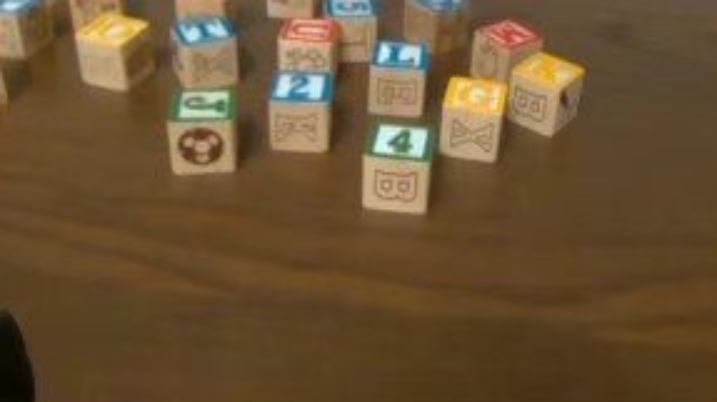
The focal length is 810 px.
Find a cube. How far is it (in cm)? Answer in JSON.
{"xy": [545, 78], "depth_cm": 43.1}
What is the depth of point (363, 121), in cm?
44.2
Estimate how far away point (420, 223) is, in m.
0.37
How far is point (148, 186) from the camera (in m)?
0.38
